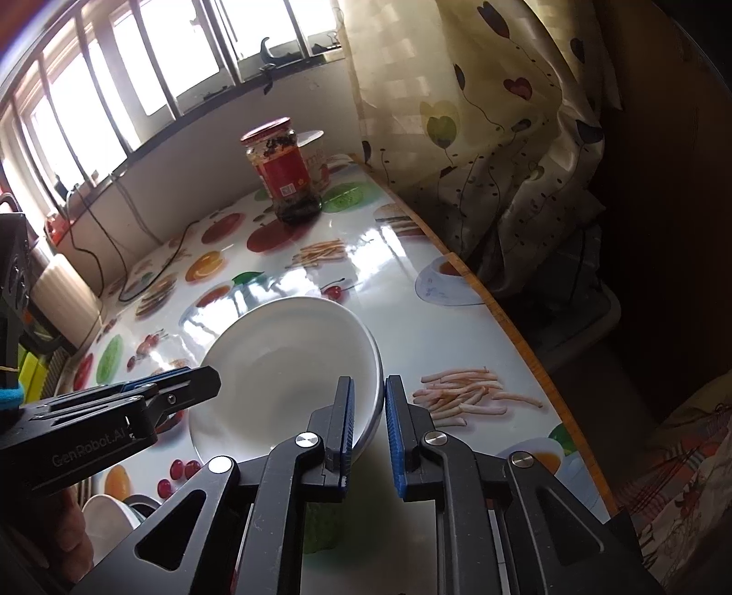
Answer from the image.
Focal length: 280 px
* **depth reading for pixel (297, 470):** 6 centimeters
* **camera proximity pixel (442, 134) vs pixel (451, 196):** Pixel (442, 134)
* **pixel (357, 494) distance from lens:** 14 centimeters
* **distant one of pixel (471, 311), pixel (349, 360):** Pixel (471, 311)
